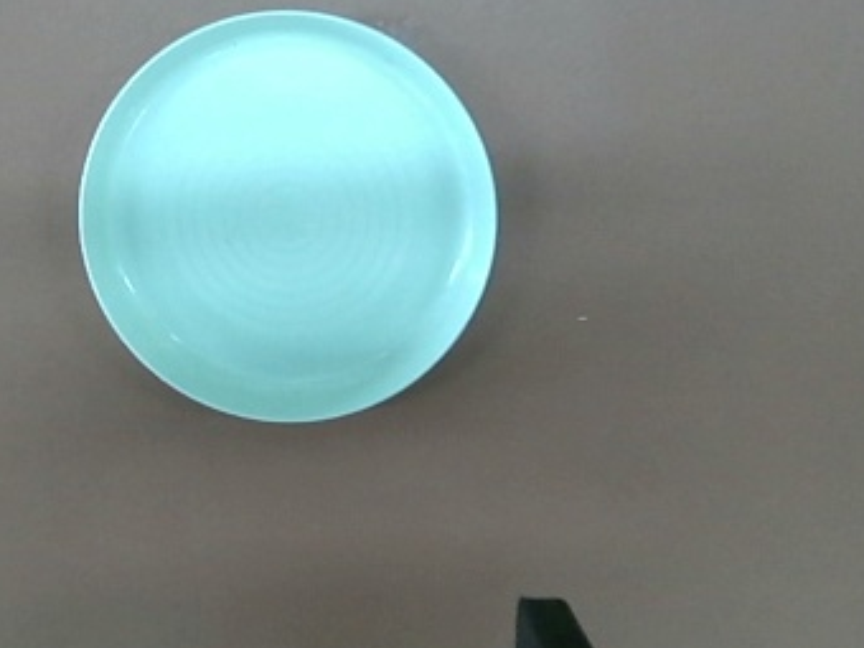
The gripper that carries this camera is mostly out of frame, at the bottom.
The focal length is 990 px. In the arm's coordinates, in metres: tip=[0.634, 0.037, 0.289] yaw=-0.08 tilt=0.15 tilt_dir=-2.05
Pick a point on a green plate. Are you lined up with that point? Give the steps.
Green plate: at (290, 199)
Going straight down, the gripper lands at: (304, 244)
Gap right in the picture ≈ -0.005 m
Gap up in the picture ≈ 0.021 m
Picture right, in the arm's axes = (cos(yaw), sin(yaw)) = (cos(-0.08), sin(-0.08)) = (0.997, -0.080)
Picture up, in the arm's axes = (-sin(yaw), cos(yaw)) = (0.080, 0.997)
Move = gap right × picture right + gap up × picture up = -0.005 × (0.997, -0.080) + 0.021 × (0.080, 0.997) = (-0.003, 0.021) m
Target = tip + move = (0.634, 0.037) + (-0.003, 0.021) = (0.631, 0.058) m
Distance to move = √((-0.003)² + 0.021²) = 0.021 m
Lined up (within 0.02 m)? 0.021 ≥ 0.02, so no
